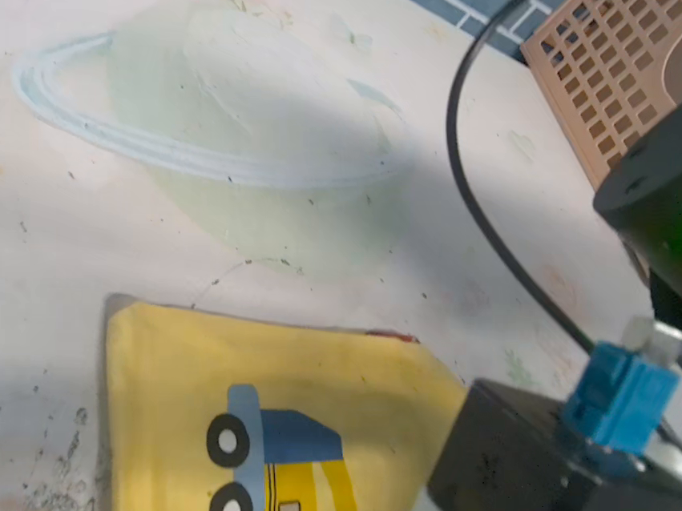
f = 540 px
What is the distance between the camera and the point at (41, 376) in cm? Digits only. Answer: 17.0
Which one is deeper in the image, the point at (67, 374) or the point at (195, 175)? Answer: point at (195, 175)
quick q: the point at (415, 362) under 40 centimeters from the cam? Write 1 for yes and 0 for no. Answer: 1
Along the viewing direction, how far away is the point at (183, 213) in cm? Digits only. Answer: 23.8
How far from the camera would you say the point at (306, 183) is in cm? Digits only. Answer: 29.8
